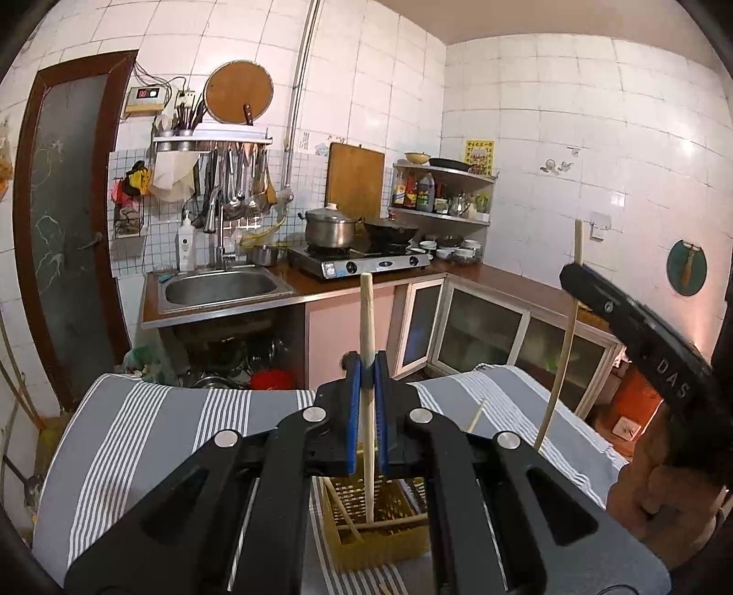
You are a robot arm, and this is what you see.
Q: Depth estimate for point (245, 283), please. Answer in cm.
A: ~111.4 centimetres
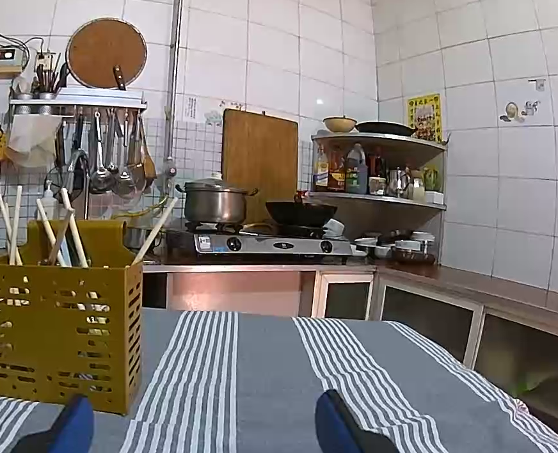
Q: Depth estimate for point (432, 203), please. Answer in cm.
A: ~196.9 centimetres
